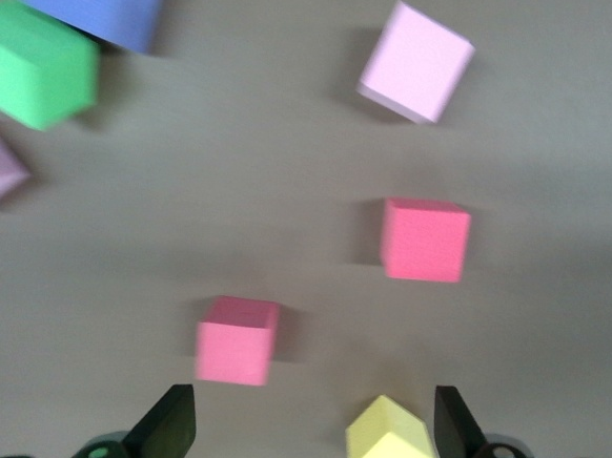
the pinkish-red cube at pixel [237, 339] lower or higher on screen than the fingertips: higher
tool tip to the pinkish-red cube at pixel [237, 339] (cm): 21.4
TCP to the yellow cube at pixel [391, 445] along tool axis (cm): 22.0
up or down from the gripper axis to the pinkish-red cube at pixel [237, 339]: down
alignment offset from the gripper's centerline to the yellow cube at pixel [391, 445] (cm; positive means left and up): [-6.1, -14.5]
